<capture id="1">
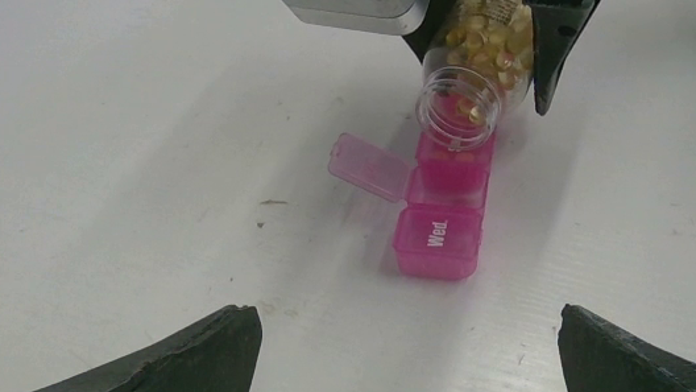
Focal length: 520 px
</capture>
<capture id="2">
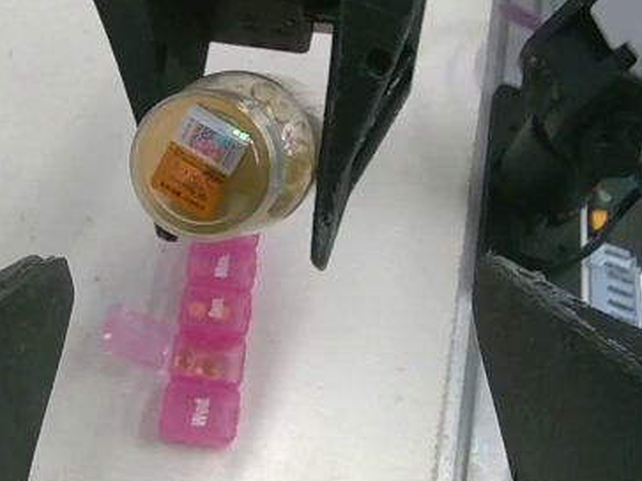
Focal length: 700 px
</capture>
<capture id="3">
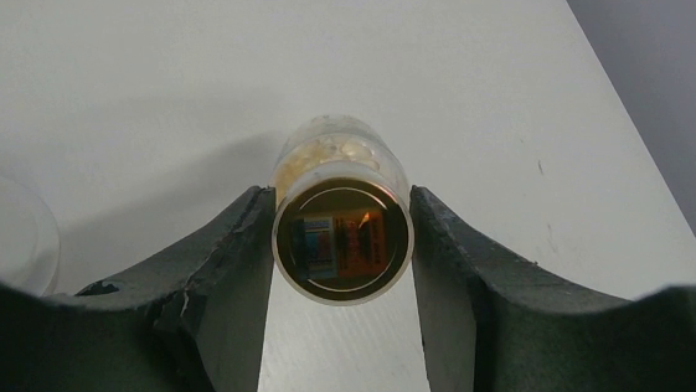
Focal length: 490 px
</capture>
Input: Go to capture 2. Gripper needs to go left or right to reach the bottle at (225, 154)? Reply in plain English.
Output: My answer: left.
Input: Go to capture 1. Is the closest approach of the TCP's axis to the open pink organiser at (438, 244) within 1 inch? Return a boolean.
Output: False
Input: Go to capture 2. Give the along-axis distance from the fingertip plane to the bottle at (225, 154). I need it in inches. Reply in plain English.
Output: 1.5 inches more.
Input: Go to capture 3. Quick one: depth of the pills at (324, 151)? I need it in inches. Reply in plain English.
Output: It's roughly 5.6 inches from the lens.
